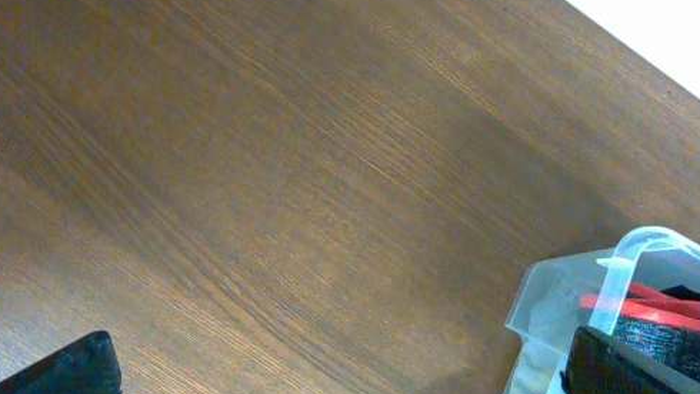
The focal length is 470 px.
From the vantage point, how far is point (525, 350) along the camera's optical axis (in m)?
0.379

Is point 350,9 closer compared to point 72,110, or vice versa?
point 72,110

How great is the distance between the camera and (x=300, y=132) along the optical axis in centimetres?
39.5

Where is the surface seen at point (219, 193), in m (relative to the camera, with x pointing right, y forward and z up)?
(-0.107, 0.379, 0.003)

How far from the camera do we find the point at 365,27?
415mm

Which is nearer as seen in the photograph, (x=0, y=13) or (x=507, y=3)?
(x=0, y=13)

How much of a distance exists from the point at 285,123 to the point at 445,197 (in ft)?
0.499

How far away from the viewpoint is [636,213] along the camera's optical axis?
1.408ft

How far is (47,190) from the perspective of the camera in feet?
1.185

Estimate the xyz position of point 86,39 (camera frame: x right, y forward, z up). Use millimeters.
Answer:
(-220, 381, 131)

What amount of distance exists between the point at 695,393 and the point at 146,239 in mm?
367

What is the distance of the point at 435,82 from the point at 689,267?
0.788 ft

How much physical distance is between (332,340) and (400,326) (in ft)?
0.190

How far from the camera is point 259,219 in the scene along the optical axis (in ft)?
1.249

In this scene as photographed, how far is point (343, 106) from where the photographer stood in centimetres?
40.3

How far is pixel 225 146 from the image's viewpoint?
0.385 metres

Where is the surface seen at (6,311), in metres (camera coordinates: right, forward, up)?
(-0.259, 0.346, -0.087)

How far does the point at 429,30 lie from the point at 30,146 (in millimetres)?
351

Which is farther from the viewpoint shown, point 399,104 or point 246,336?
point 399,104

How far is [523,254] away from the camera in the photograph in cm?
40.8

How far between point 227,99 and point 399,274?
8.14 inches
